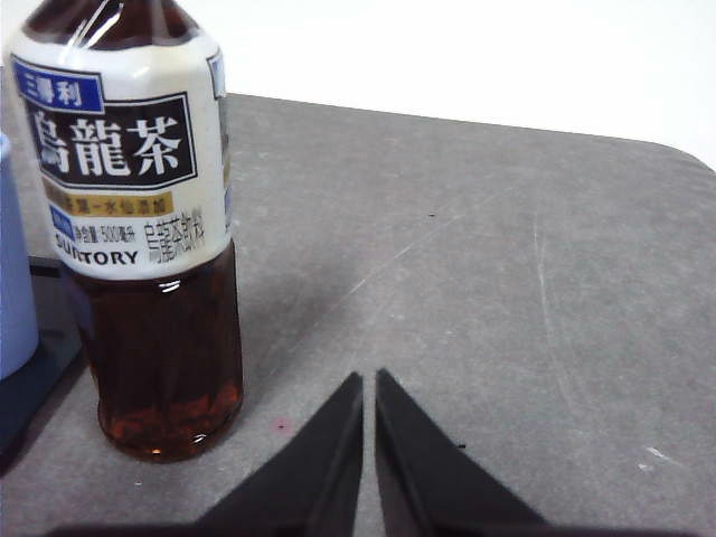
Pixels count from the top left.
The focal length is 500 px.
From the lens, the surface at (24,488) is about 0.208 m away.
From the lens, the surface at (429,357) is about 0.301 m away.
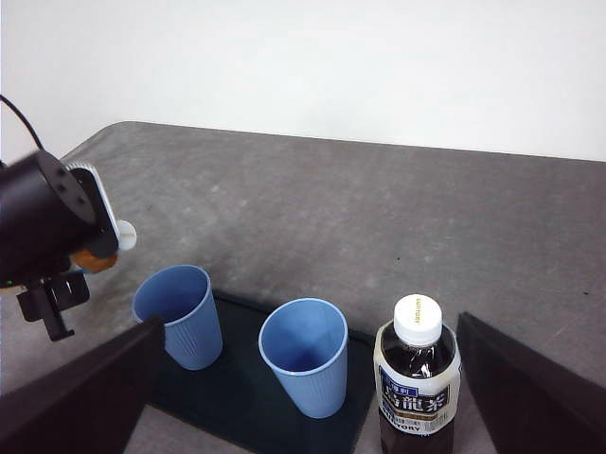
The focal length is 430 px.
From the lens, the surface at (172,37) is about 0.844 m away.
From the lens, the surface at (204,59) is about 0.849 m away.
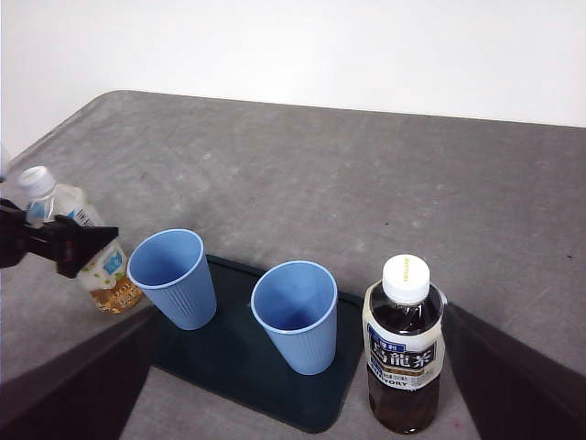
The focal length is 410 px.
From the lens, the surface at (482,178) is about 0.624 m away.
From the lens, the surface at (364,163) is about 0.690 m away.
